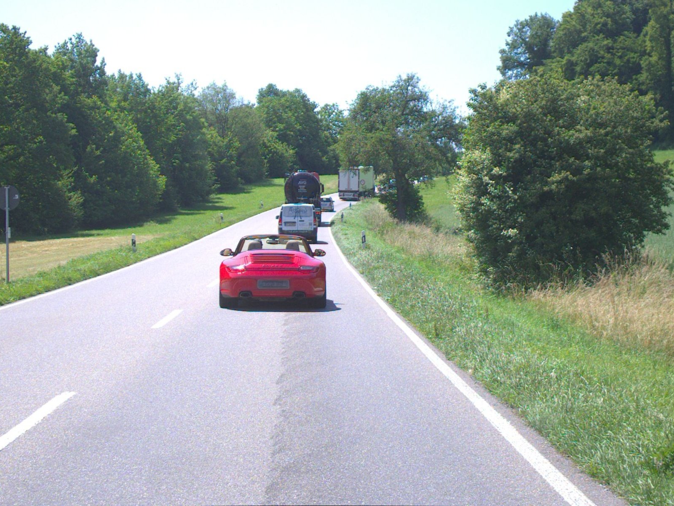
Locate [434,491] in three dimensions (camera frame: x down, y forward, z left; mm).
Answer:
(1365, 8336, -560)

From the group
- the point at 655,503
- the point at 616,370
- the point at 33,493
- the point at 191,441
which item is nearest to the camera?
the point at 655,503

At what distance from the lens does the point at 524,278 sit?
34.2 m

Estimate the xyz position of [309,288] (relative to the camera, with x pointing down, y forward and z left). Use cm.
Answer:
(56, 2334, 44)

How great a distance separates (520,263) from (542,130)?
10.6 ft

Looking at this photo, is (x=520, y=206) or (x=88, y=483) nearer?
(x=88, y=483)

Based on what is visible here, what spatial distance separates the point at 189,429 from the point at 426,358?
5992 mm

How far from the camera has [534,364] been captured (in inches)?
543

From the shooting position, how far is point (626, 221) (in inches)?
1377

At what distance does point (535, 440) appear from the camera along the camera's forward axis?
10.3 m

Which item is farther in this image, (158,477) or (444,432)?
(444,432)

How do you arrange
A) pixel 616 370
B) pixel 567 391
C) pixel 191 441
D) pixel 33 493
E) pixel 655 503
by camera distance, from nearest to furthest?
1. pixel 655 503
2. pixel 33 493
3. pixel 191 441
4. pixel 567 391
5. pixel 616 370

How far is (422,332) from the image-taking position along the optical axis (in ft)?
65.7

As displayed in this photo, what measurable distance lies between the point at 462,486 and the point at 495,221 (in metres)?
26.6

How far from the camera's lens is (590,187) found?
112ft

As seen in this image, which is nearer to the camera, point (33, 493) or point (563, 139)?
point (33, 493)

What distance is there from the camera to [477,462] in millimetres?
9239

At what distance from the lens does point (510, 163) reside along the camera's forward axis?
1357 inches

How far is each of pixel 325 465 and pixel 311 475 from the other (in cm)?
36

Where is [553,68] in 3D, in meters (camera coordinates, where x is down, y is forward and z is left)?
(-4.38, 34.77, -5.19)

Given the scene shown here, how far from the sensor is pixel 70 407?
11935 millimetres

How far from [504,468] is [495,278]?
25.3 meters

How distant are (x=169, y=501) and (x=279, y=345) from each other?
9861mm
